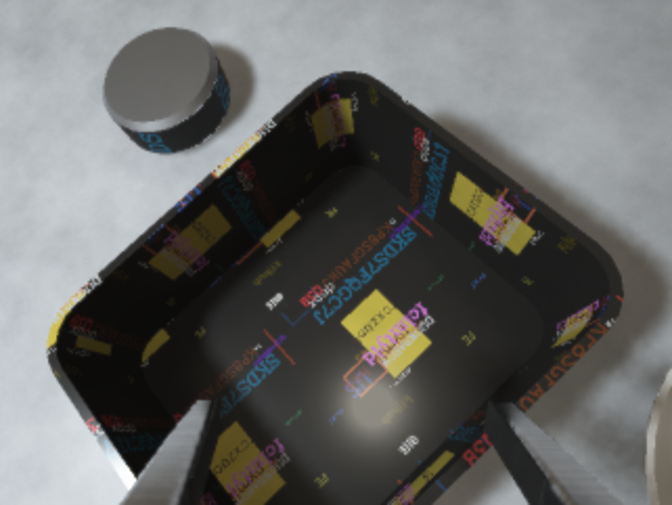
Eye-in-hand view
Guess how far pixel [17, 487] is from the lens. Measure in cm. 25.2
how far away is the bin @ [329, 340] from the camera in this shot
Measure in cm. 26.3
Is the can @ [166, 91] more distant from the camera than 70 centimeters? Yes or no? no
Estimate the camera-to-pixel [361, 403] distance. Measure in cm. 24.8
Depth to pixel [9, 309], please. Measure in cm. 29.7
